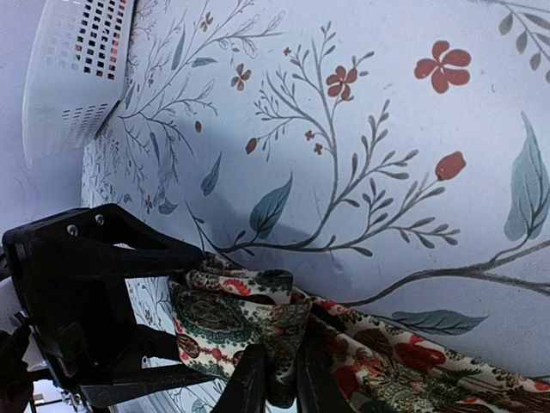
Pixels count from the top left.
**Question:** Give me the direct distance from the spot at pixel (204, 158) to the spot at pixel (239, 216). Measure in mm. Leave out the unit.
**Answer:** 42

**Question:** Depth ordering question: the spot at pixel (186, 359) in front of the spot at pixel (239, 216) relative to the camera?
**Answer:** Yes

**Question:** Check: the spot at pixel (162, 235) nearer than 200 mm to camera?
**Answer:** Yes

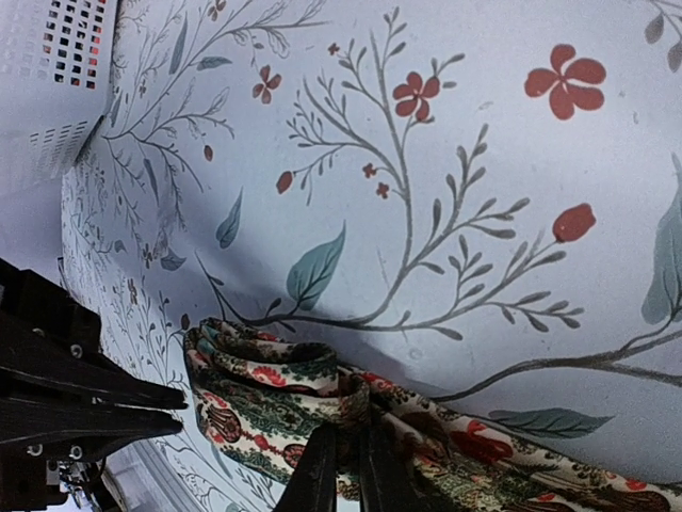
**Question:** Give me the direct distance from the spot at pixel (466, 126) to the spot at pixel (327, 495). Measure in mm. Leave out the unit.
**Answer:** 90

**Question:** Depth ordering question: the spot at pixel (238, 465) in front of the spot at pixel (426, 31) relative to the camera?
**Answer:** No

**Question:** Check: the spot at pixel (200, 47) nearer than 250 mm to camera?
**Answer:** Yes

